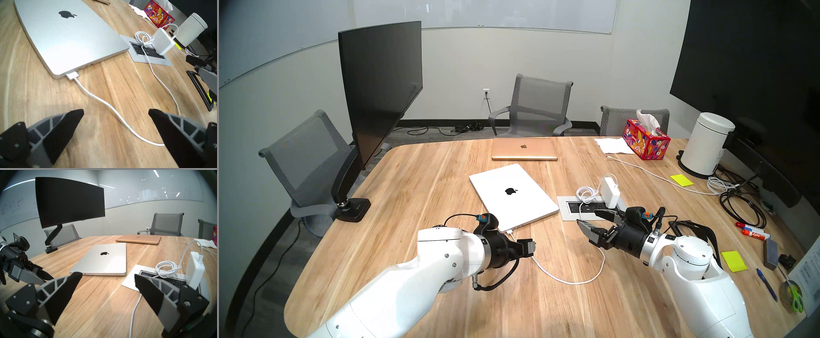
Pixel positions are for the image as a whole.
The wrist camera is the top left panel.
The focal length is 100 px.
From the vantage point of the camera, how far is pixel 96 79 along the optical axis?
8.12 inches

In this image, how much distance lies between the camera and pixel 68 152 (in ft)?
0.397

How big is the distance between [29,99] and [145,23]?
2.190 ft

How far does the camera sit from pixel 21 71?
0.150m

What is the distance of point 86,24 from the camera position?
0.867 feet

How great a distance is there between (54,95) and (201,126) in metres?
0.179

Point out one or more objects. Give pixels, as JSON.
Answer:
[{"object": "cord", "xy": [104, 102]}]

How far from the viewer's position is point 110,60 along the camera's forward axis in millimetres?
257

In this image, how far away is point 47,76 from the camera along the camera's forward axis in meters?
0.166

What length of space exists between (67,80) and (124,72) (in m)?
0.138

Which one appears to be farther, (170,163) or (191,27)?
(191,27)

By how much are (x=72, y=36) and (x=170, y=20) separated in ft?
2.442

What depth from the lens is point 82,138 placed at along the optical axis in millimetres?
135

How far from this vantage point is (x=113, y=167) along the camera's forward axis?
0.414 feet

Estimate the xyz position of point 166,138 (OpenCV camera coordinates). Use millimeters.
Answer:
(47, 45, 74)

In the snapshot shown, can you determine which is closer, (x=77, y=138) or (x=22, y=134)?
(x=22, y=134)

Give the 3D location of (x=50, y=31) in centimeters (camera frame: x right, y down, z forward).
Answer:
(-11.9, -10.6, 19.6)

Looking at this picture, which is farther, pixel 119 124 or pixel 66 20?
pixel 66 20
